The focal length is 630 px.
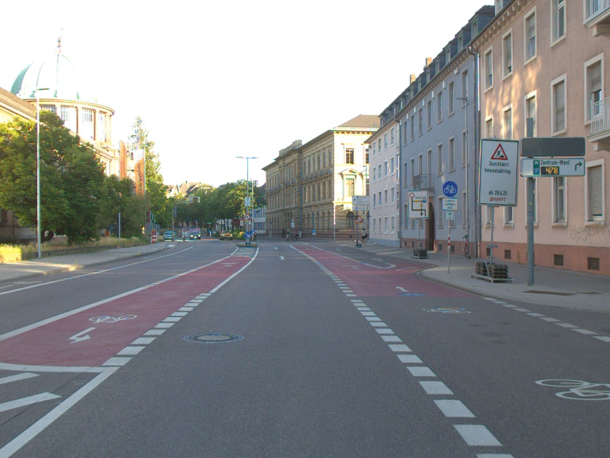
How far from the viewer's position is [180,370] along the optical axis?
272 inches

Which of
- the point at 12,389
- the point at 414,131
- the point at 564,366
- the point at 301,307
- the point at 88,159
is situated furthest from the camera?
the point at 414,131

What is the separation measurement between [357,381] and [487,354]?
89.0 inches

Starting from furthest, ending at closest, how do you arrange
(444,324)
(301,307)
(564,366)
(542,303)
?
(542,303) > (301,307) > (444,324) > (564,366)

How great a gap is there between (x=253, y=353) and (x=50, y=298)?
925 centimetres

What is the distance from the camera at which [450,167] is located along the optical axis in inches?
1583

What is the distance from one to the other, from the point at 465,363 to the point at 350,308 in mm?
5379

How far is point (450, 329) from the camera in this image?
9.87 metres

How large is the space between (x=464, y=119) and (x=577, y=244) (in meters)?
15.6

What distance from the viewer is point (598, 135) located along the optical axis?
1905 cm

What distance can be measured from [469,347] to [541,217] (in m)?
19.8

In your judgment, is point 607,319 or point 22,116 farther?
point 22,116

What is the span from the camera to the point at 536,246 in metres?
26.7

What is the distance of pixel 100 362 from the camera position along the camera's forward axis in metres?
7.35

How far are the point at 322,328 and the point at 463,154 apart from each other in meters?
29.4

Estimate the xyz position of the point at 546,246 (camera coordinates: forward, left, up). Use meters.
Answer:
(25.66, -9.88, -0.68)

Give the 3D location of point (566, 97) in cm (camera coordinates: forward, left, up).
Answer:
(2377, -996, 474)

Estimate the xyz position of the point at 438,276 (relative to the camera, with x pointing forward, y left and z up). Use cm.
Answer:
(2083, -442, -151)

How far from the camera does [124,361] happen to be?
7.35 m

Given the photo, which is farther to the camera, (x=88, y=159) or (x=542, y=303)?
(x=88, y=159)

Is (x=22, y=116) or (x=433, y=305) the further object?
(x=22, y=116)

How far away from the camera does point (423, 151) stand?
47.6m

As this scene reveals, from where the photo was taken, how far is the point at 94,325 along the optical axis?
34.3 feet
